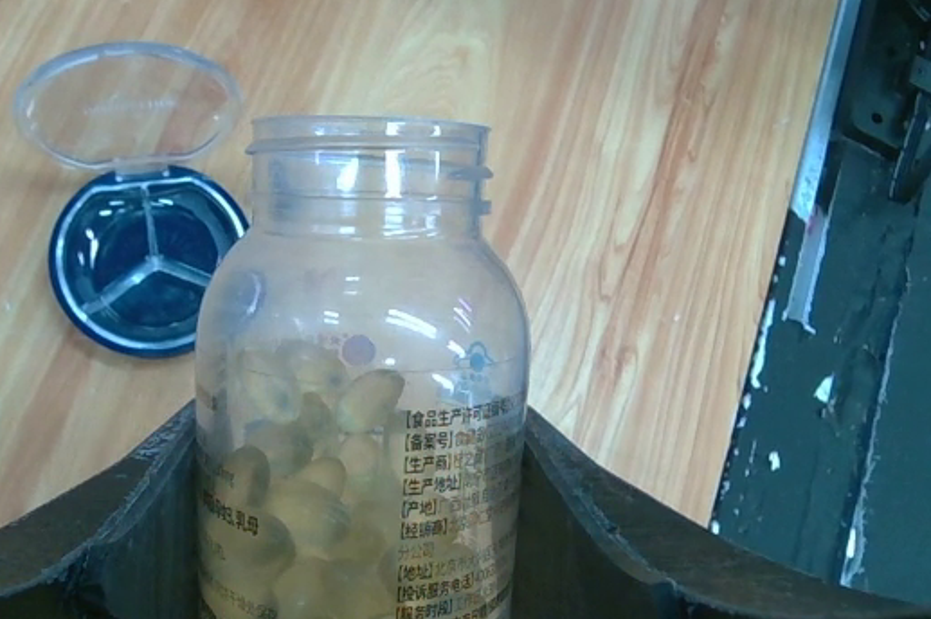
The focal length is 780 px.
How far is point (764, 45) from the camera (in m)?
0.382
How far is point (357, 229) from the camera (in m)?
0.100
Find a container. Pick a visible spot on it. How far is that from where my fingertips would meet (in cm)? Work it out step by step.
Where the fingertips would meet: pixel (361, 415), depth ≈ 14.9 cm
Container: pixel (362, 333), depth ≈ 9.8 cm
Forward = object depth - fingertip depth = 9.8 - 14.9 = -5.1 cm
Right of the fingertips ≈ 0.1 cm
Down from the fingertips ≈ -1.6 cm
Distance = sqrt(forward^2 + right^2 + down^2) = sqrt((-5.1)^2 + 0.1^2 + (-1.6)^2) = 5.3 cm
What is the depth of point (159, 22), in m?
0.322
